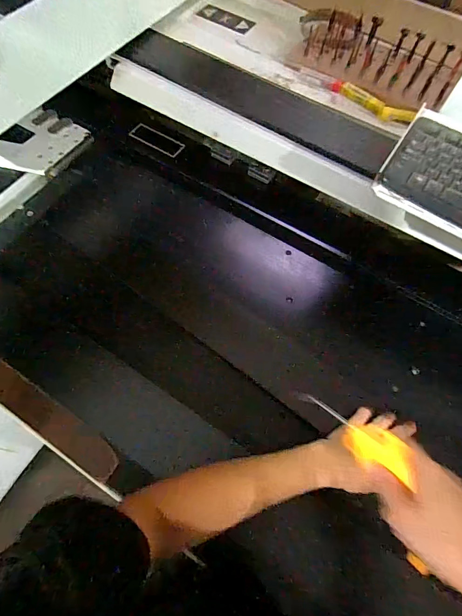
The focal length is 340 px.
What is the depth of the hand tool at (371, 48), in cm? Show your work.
Edge pixels: (378, 16), (363, 73)
Real size parallel to the image plane: about 12.3 cm
Size in pixels = sqrt((378 - 363)^2 + (73 - 16)^2) = 59 px
Distance from the camera = focal length * real size / size in pixels = 340 * 12.3 / 59 = 70.9 cm
